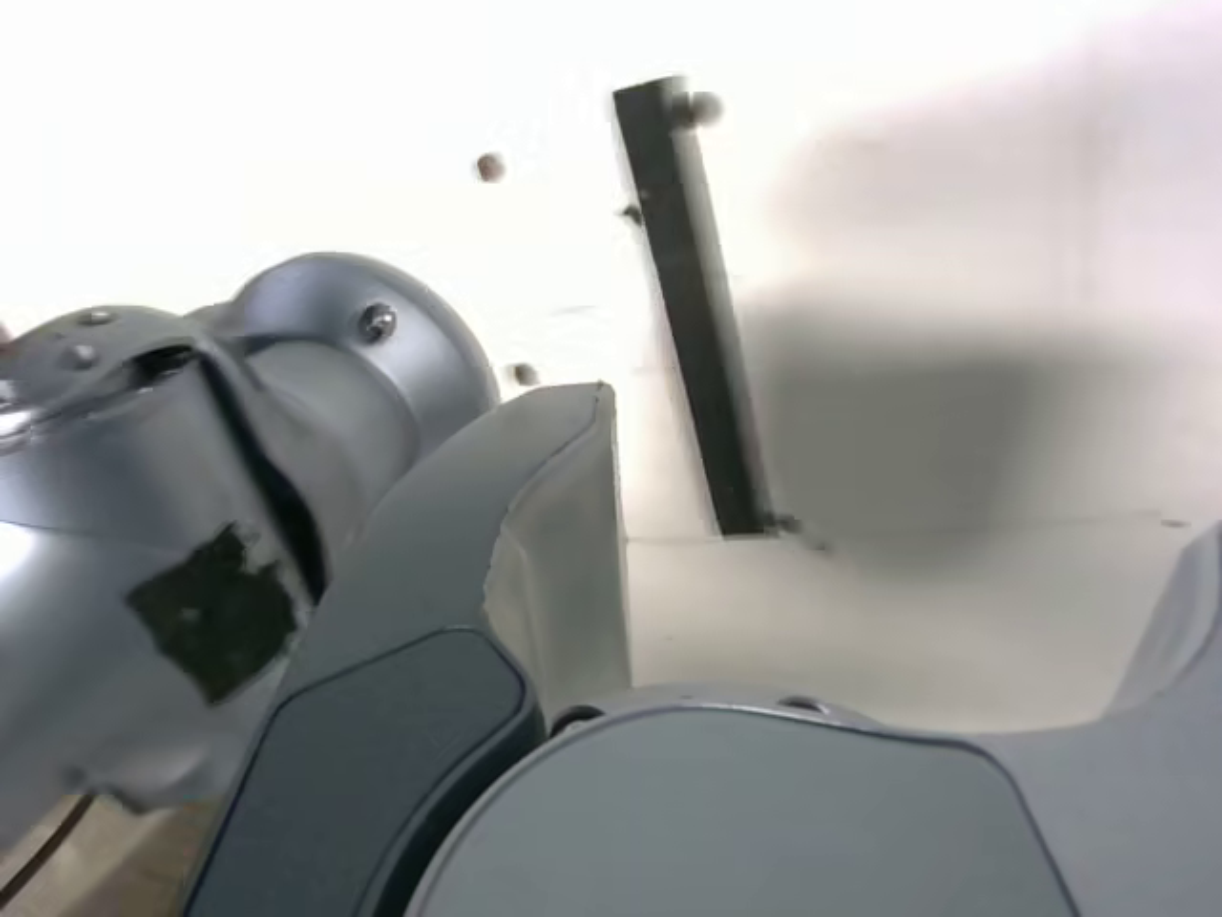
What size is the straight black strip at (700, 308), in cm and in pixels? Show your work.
Physical span ≈ 14.7 cm
Edge pixels: (646, 85), (755, 534)
Apparent span = √((755 − 646)² + (534 − 85)²) = 462 px
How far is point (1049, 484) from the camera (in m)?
0.224
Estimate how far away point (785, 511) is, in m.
0.254
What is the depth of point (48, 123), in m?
0.247
